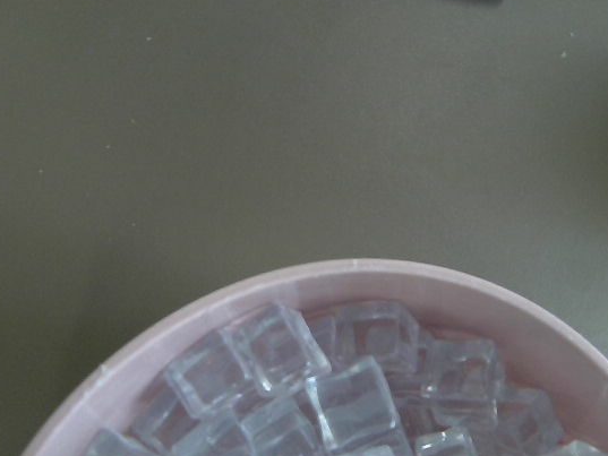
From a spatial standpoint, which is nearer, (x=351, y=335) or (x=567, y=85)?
(x=351, y=335)

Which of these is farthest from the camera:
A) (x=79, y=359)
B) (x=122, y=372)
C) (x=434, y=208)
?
(x=434, y=208)

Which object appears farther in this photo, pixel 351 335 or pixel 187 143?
pixel 187 143

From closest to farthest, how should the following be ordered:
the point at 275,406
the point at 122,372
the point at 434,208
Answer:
the point at 122,372 → the point at 275,406 → the point at 434,208

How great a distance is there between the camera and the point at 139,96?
0.240m

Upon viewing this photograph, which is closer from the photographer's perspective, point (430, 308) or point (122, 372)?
point (122, 372)

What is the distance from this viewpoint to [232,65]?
24.8 cm

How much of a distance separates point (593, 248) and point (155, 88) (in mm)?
228

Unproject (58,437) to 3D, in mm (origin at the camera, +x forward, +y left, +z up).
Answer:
(128, 60, -51)

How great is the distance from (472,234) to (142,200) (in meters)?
0.156

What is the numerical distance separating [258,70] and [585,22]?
0.591 feet

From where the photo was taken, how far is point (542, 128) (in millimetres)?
267

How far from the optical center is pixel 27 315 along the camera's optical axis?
0.220 m

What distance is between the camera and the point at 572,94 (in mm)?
272

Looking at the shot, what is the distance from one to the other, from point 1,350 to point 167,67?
0.141 m

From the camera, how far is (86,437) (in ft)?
0.488

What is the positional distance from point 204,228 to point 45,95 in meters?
0.090

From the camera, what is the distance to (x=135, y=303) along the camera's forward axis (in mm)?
227

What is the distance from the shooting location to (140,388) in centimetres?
16.7

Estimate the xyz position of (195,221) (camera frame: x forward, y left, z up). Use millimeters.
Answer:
(236, 49, 3)

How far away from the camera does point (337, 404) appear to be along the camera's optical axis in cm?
17.1

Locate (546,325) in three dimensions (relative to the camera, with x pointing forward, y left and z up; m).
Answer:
(0.146, -0.069, -0.028)

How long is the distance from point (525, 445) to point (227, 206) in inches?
6.00
